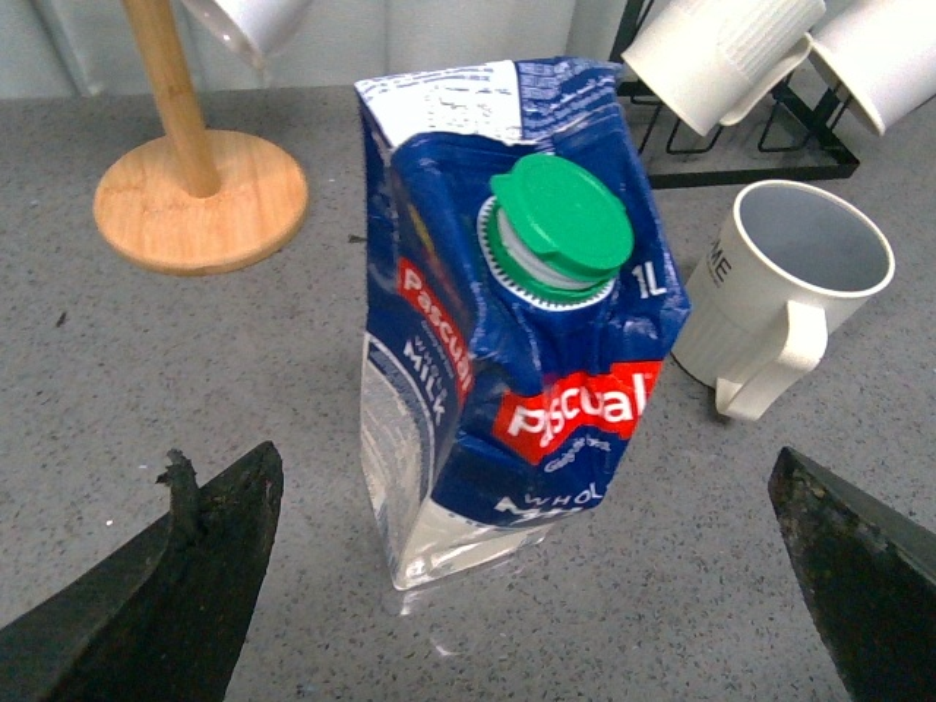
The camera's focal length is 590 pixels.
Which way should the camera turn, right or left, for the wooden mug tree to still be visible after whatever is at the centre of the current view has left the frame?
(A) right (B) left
(B)
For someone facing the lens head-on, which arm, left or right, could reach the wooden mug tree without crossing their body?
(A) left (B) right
(B)
